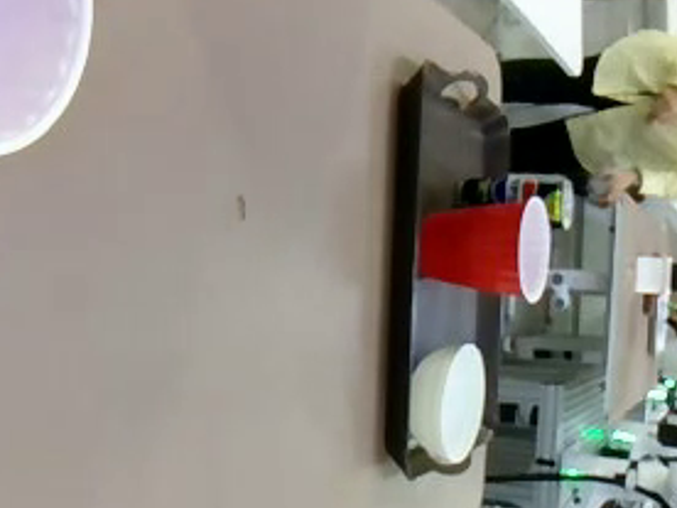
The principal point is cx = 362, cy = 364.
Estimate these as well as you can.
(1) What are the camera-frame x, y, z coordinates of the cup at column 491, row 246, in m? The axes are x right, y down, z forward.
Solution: 0.117, -0.106, 0.795
